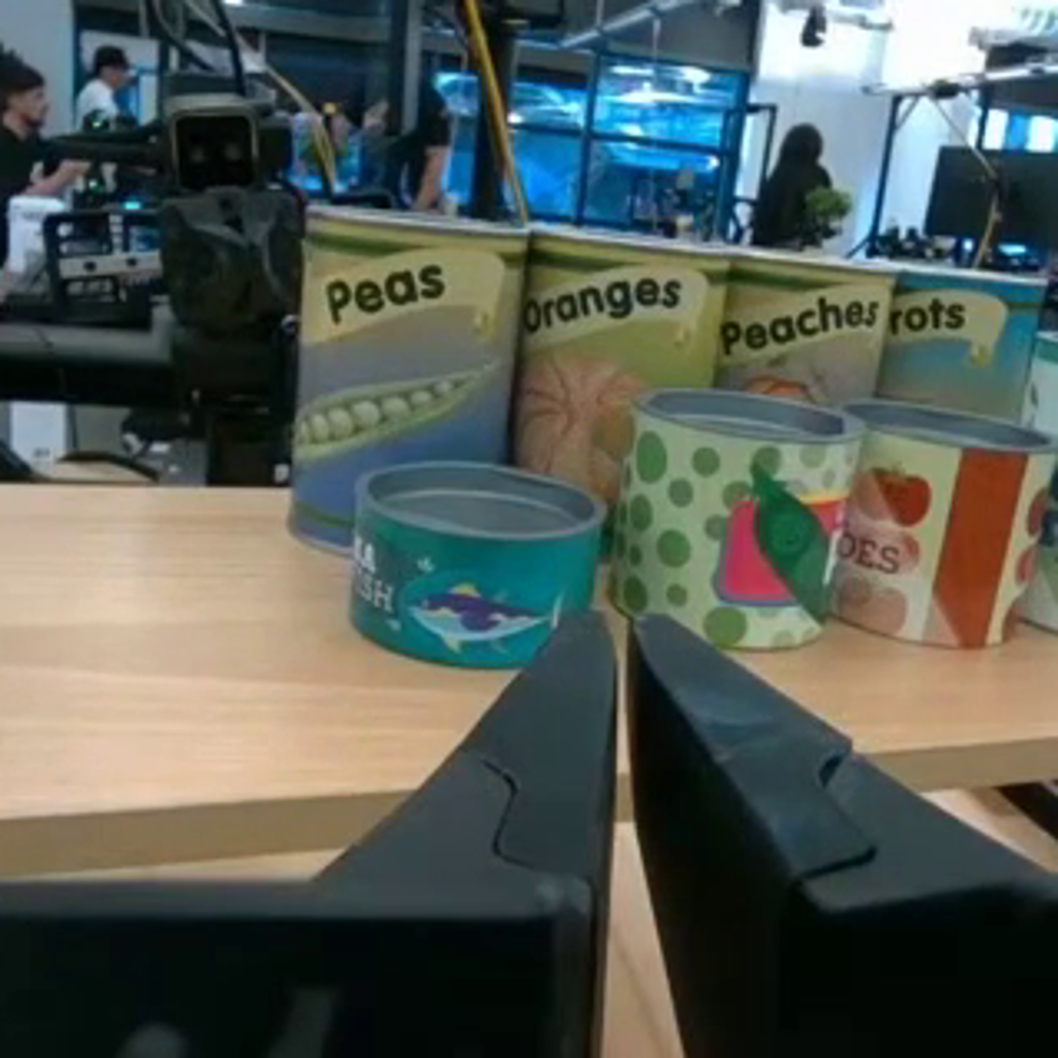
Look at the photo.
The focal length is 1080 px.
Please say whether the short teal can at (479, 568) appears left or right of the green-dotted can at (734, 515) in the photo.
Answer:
left
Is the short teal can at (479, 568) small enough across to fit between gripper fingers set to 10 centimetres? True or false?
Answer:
true
